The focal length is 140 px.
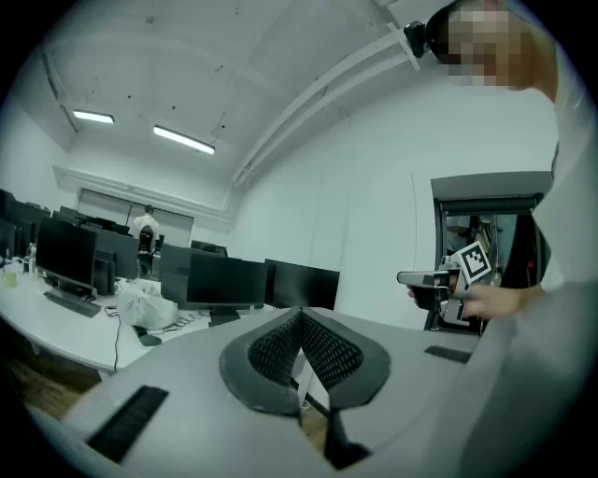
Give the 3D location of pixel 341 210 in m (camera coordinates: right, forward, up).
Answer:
(0.321, 1.062, 0.222)

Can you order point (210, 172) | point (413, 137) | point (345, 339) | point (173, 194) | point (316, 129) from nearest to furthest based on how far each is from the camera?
point (345, 339) < point (413, 137) < point (316, 129) < point (173, 194) < point (210, 172)

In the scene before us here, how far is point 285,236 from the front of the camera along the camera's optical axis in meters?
1.593

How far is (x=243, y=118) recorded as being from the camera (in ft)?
6.201

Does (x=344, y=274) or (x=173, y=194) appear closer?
(x=344, y=274)

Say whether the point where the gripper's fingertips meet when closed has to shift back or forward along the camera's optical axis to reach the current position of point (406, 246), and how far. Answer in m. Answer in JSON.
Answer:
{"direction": "forward", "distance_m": 0.549}

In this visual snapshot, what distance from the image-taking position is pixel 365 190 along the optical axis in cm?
92.5

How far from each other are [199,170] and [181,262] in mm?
2986

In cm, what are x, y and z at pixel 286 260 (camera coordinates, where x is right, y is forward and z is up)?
(-14.8, 148.5, -23.6)

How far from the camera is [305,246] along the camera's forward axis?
1.301m

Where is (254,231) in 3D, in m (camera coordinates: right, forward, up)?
(-0.791, 2.374, 0.120)

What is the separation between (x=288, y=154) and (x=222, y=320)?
232.1cm

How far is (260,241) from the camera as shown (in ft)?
6.932

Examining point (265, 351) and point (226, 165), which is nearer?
point (265, 351)

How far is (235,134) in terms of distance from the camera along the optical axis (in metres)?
2.253

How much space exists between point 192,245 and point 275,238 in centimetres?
234.5

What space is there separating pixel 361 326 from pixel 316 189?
1401 millimetres

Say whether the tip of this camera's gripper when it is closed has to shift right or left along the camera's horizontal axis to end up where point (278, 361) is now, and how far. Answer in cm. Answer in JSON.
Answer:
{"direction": "left", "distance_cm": 2.2}

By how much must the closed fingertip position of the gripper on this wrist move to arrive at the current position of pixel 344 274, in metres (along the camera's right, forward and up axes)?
(0.295, 0.822, -0.190)

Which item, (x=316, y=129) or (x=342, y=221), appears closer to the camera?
(x=342, y=221)

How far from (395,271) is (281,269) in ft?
2.586

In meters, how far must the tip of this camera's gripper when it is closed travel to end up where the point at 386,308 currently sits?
0.805

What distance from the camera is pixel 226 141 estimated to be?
239.8cm

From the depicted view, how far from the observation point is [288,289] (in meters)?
1.023

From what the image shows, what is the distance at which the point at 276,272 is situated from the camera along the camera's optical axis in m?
1.102

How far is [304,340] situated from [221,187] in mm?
3883

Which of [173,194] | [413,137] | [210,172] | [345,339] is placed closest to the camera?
[345,339]
